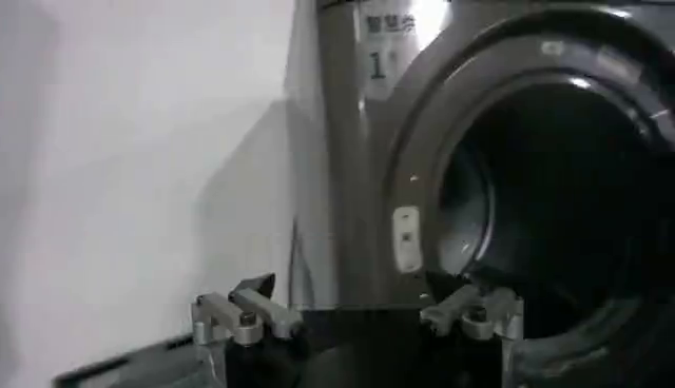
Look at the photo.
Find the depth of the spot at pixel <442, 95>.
Close to 0.481 meters.
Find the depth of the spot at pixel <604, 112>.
Close to 0.560 meters.
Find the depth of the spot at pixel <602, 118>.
Close to 0.567 meters.
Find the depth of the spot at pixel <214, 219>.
Close to 1.335 meters.
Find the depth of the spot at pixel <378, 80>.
Close to 0.462 meters.
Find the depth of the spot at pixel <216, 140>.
Close to 1.355 meters.
